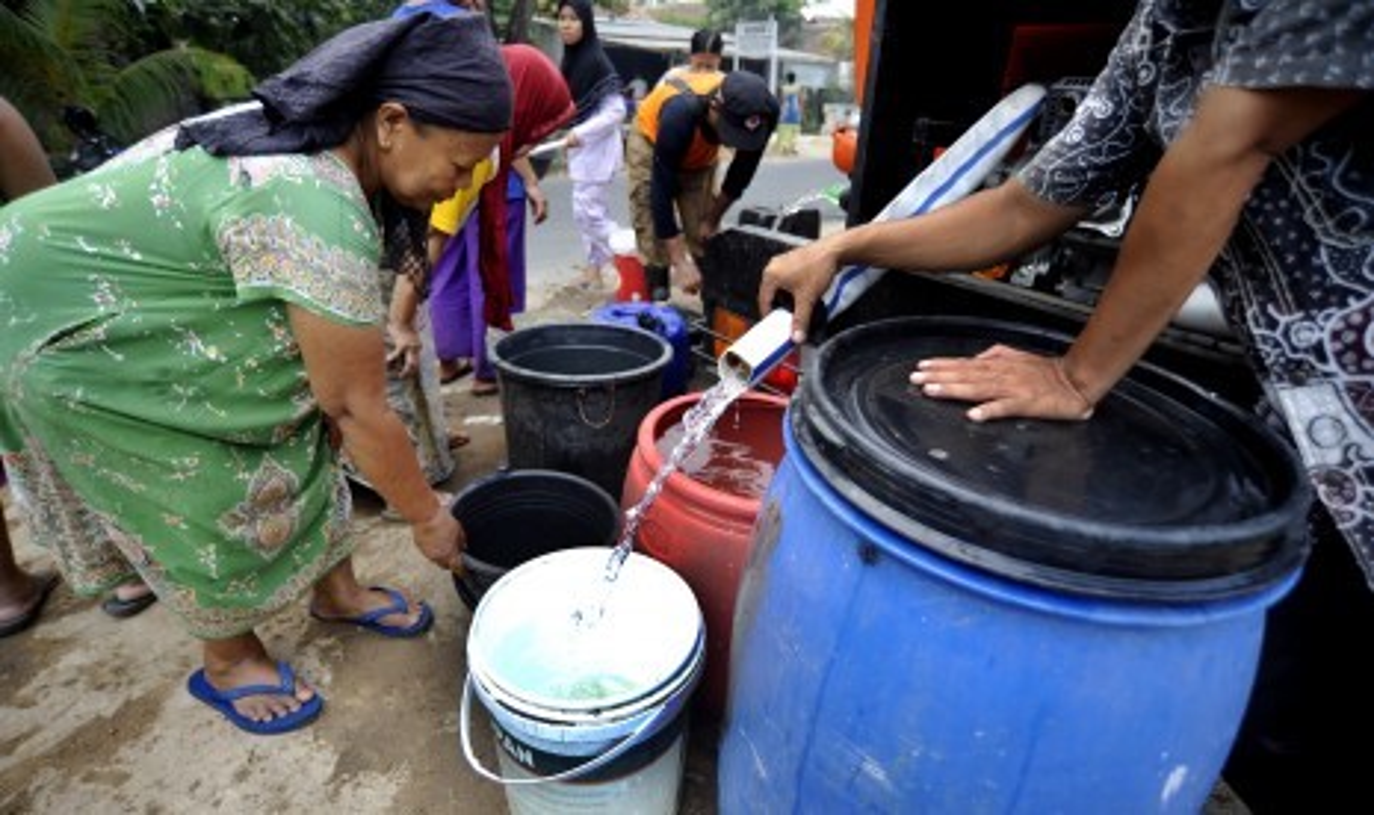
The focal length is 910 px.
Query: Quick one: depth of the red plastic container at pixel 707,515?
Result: Around 1.37m
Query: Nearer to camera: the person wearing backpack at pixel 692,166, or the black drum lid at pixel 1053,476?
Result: The black drum lid
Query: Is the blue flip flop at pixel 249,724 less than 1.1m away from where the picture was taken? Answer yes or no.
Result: No
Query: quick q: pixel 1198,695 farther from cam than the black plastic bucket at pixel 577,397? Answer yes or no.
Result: No
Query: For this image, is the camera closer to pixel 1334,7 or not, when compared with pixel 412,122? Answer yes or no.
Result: Yes
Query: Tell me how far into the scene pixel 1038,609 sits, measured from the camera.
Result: Around 0.84m
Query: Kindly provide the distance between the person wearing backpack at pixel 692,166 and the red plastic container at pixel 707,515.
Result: Around 2.03m
